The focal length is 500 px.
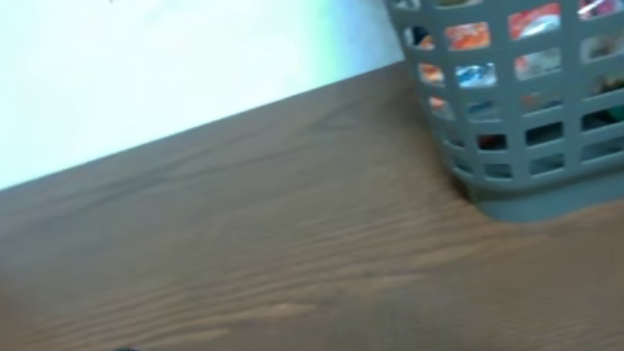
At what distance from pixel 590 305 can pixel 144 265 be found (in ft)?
1.15

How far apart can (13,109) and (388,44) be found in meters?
0.45

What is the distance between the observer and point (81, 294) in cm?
44.4

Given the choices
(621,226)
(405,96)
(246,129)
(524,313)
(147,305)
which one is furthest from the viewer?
(246,129)

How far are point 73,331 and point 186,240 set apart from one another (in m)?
0.11

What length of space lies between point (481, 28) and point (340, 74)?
1.264 feet

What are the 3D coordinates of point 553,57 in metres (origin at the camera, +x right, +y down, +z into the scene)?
(0.124, -0.061, 0.245)

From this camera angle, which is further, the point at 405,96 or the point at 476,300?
the point at 405,96

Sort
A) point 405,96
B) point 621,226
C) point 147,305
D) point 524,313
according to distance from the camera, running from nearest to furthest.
point 524,313 < point 621,226 < point 147,305 < point 405,96

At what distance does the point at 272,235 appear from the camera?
416mm

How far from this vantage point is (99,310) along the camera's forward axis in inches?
16.46

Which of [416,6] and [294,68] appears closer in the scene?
[416,6]

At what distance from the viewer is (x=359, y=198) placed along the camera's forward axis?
41.3 cm

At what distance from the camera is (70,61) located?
2.013ft

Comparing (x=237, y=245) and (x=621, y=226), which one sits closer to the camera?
(x=621, y=226)

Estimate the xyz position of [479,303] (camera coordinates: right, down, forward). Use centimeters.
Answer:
(10.0, 7.6, 28.5)

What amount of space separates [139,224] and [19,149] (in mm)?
271

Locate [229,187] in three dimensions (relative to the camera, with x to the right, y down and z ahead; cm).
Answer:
(-7.8, 1.2, 50.3)

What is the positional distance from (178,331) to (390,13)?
0.839 ft

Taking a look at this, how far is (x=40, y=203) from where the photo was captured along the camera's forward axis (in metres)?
0.63

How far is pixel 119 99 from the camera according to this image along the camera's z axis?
2.102ft

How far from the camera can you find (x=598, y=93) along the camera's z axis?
258 mm

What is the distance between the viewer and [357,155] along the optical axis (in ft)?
1.54
